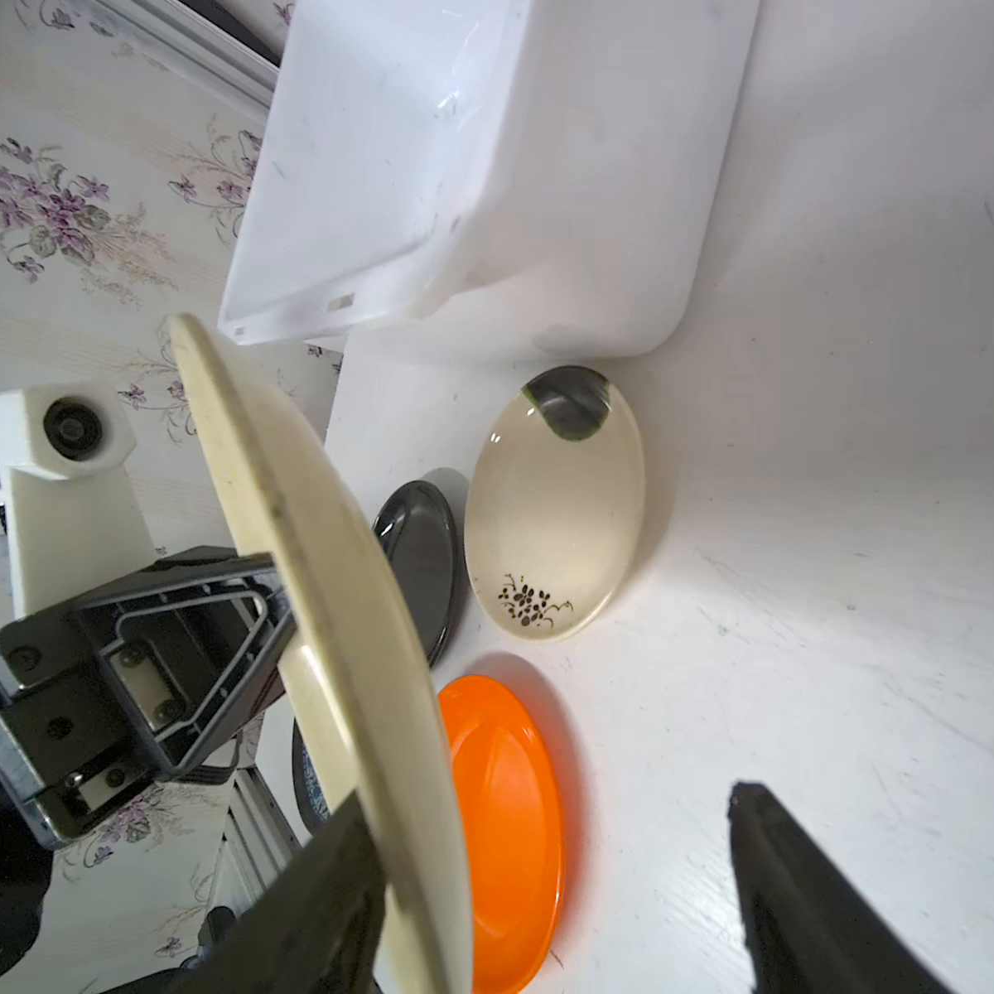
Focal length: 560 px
- What sideways direction in this view does the black plate seen at x=417, y=533 need to be moved for it to be in line with the gripper?
= right
- To drag the small cream plate seen at x=561, y=467 across to the white plastic bin seen at x=494, y=150, does it go up or down in the image?
= up
- How must the small cream plate seen at x=561, y=467 translate in the camera frame (left/right, up/down, forward/back) to arrive where the black plate seen at x=417, y=533 is? Measure in cm. Positive means right and up and forward.
= -11.2, -4.4, +10.3
- Looking at this image, if the gripper moves 8 cm forward, will the fingertips stop short of the white plastic bin seen at x=494, y=150? Answer yes or no.
= yes
- So in this frame, is the gripper off to the right or the left of the white plastic bin seen at x=494, y=150?
= right
